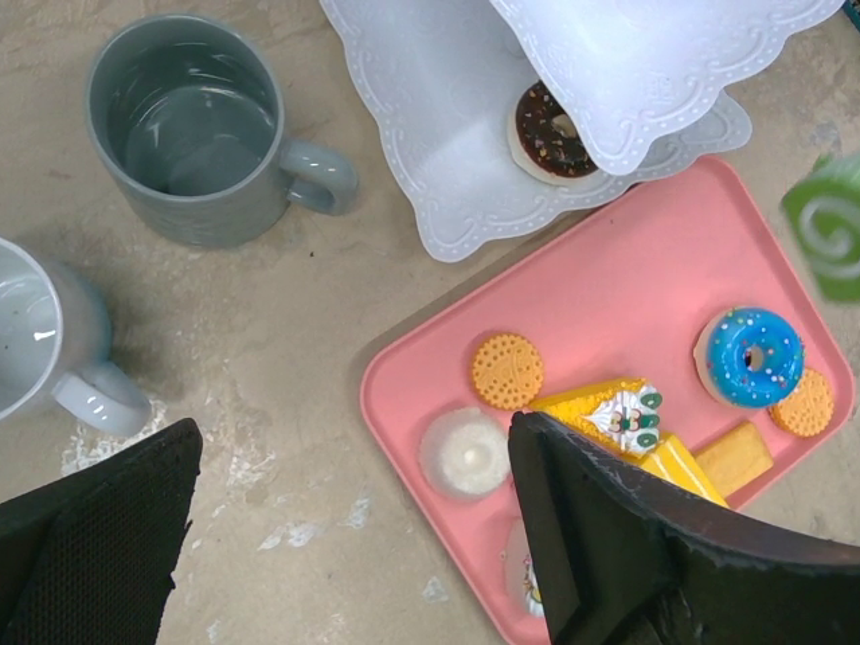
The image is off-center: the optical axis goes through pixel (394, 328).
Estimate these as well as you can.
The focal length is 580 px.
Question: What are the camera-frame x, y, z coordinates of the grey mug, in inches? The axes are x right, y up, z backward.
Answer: (-4.8, 4.9, -13.2)

